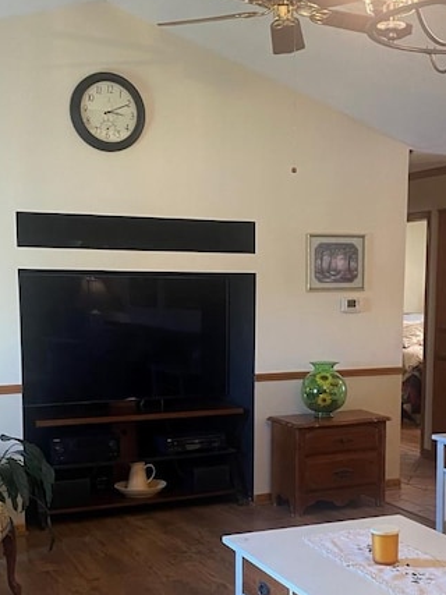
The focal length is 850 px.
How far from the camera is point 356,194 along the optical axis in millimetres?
5718

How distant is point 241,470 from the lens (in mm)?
5456

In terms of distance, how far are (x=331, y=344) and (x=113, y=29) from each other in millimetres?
2328

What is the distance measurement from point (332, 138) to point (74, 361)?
2.19m

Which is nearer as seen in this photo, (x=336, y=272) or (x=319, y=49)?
(x=319, y=49)

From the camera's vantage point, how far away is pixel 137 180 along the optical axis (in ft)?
16.8

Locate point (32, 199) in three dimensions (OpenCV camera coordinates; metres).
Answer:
(-1.04, -0.53, 4.85)

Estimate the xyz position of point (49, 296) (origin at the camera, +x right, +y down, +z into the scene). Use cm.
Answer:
(-100, 0, 501)

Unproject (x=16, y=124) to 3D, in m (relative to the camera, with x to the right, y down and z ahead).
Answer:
(-1.12, -0.92, 4.82)

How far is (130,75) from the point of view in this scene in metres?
5.11

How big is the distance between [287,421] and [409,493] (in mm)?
1149

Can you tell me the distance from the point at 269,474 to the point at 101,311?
4.95ft

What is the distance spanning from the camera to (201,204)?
5.28 m

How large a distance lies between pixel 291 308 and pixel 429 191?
2.42 meters

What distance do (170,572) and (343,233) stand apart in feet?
8.46

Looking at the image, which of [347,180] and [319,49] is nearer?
[319,49]

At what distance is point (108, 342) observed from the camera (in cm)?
517

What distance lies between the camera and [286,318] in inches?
217

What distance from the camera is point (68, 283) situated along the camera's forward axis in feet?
16.6

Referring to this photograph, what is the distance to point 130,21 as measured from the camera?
5.09m
